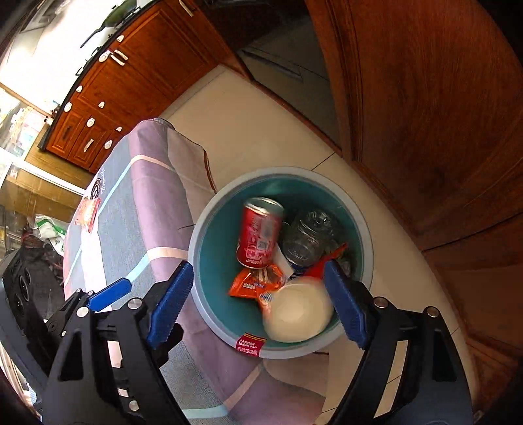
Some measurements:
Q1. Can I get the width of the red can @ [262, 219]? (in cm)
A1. Roughly 5.5 cm.

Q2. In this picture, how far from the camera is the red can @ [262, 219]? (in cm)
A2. Roughly 27.3 cm.

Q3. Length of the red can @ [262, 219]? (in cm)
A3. Roughly 10.6 cm.

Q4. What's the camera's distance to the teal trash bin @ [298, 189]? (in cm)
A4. Roughly 25.8 cm.

